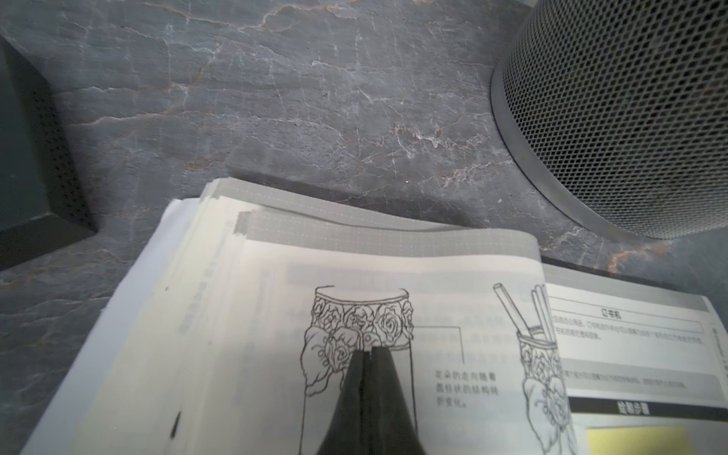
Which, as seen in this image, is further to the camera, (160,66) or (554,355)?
(160,66)

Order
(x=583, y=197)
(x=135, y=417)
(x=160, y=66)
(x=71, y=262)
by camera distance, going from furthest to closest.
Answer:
1. (x=583, y=197)
2. (x=160, y=66)
3. (x=71, y=262)
4. (x=135, y=417)

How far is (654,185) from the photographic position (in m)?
0.153

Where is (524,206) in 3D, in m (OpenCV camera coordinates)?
(0.122, -0.011, 0.196)

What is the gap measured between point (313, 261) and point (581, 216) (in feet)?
0.673

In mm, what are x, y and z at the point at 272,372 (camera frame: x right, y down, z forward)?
(-37, 55, 100)

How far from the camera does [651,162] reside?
5.77 inches

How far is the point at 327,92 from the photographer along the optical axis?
190 mm

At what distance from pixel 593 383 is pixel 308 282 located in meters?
0.169

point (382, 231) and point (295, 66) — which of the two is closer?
point (382, 231)

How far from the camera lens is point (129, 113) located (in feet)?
0.489

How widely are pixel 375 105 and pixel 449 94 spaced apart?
0.235 feet

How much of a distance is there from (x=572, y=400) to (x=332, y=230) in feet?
0.507

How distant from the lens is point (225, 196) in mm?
124

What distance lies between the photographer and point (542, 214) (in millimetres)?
197

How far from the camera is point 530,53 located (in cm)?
19.1

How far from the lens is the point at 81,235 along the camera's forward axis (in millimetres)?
118

